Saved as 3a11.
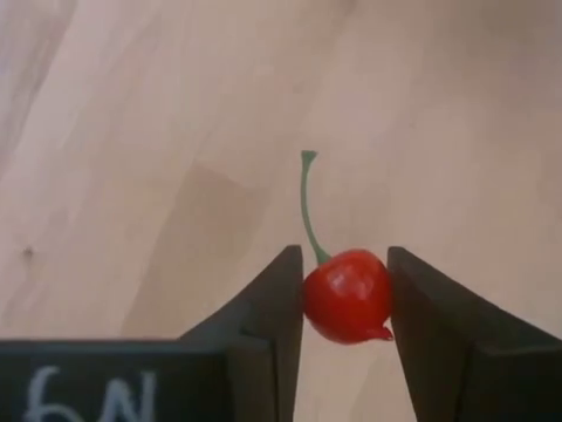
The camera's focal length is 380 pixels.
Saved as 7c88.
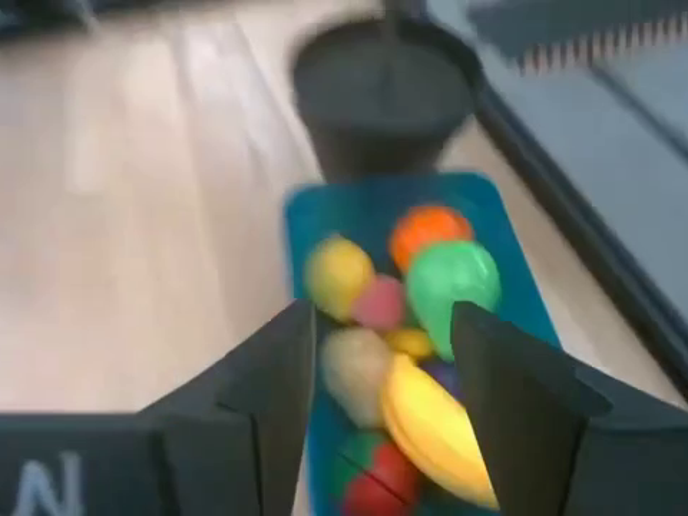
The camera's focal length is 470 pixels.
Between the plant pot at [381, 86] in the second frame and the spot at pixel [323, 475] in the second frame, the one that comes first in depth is the spot at pixel [323, 475] in the second frame.
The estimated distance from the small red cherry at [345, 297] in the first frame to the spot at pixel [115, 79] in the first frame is 0.19 metres.
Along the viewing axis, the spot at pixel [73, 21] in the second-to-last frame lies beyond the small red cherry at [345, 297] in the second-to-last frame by 0.12 metres.
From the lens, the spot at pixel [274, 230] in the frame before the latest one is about 0.22 metres away.
